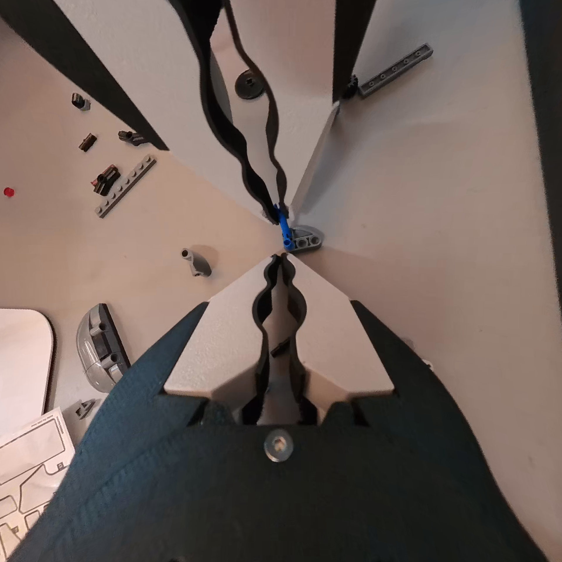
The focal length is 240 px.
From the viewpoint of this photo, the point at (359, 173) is 15.1 cm away.
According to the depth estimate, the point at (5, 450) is 16.7 cm from the camera.
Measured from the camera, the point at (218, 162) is 9.1 cm away.
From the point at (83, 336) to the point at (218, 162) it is 16.6 cm.
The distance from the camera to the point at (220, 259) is 16.5 cm.
